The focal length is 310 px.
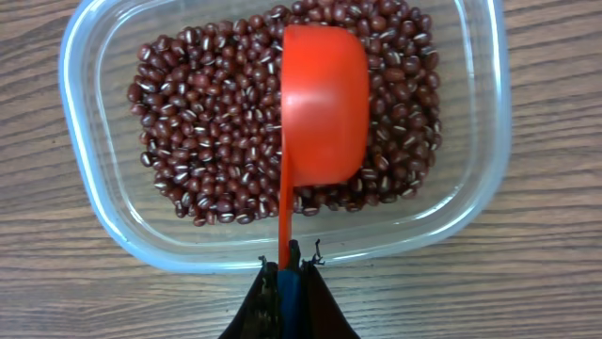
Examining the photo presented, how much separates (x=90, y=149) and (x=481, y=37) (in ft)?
0.641

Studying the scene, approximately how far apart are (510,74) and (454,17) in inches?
1.73

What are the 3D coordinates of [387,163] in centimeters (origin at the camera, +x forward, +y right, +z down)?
(13.4, 3.9, -0.2)

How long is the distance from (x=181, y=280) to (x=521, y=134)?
22.8 centimetres

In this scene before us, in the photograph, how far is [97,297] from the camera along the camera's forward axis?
0.214 metres

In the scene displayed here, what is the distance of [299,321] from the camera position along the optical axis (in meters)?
0.070

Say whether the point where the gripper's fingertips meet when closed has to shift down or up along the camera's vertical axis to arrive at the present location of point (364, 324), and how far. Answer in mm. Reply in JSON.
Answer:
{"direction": "down", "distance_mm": 66}

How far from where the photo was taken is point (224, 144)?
0.139 meters

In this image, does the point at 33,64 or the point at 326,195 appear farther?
the point at 33,64

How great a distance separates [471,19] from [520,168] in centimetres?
8.7

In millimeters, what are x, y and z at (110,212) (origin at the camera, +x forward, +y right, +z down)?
(121, -75, 18)

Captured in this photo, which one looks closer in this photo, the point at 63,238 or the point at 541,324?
the point at 541,324

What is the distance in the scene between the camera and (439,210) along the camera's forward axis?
7.04 inches

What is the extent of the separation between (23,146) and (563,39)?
331 millimetres

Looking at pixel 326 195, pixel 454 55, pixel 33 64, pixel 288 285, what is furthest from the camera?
pixel 33 64

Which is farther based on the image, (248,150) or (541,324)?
(541,324)

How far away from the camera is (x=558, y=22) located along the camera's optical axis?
0.525ft

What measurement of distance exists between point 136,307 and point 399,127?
210 mm

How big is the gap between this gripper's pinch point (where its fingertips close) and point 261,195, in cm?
5.1

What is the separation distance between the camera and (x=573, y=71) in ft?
0.534

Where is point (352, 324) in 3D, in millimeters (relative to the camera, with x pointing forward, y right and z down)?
(198, 35, 102)

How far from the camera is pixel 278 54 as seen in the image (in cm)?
13.3

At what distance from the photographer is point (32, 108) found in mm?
197

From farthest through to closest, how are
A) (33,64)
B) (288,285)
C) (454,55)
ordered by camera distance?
1. (33,64)
2. (454,55)
3. (288,285)

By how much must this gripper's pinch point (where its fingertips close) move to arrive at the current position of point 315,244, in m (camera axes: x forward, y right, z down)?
(0.092, 0.011, 0.012)

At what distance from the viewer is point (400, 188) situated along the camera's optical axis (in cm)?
13.8

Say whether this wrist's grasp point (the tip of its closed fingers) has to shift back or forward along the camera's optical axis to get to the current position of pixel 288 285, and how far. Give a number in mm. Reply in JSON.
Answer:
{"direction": "back", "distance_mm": 19}
